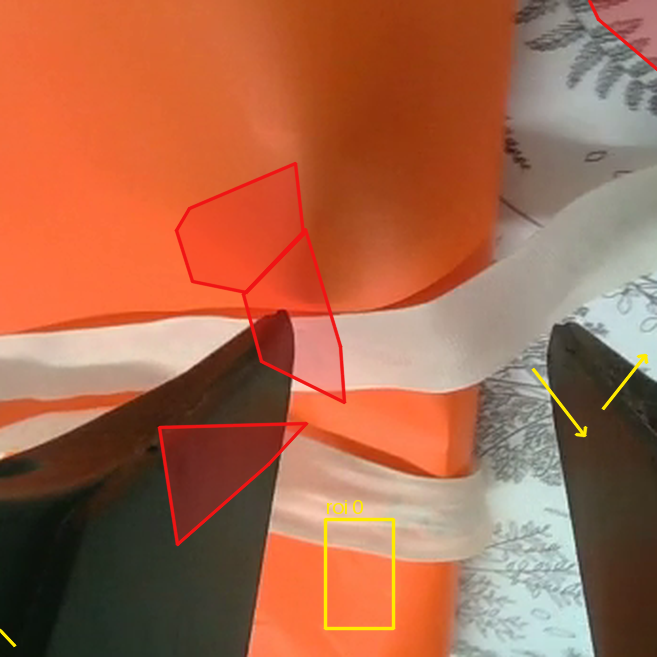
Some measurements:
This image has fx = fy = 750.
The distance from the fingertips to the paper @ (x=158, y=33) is 7.5 cm.
